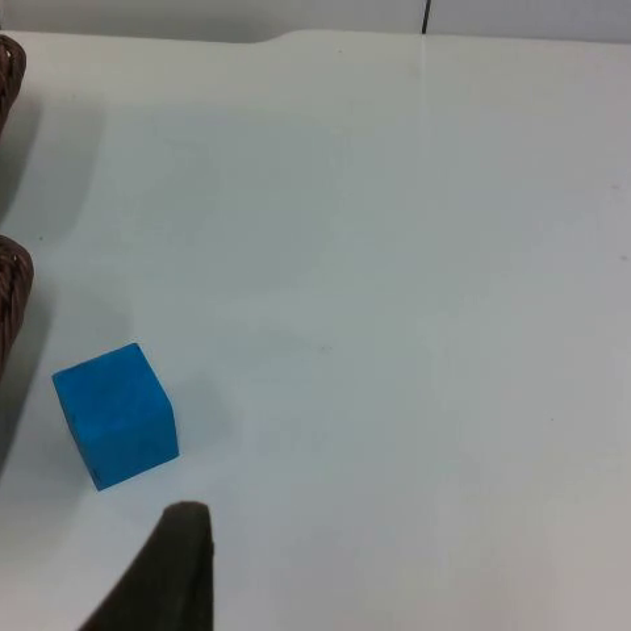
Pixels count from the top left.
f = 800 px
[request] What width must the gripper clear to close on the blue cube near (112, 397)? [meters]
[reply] 0.050
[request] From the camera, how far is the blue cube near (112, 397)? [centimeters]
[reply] 41.3
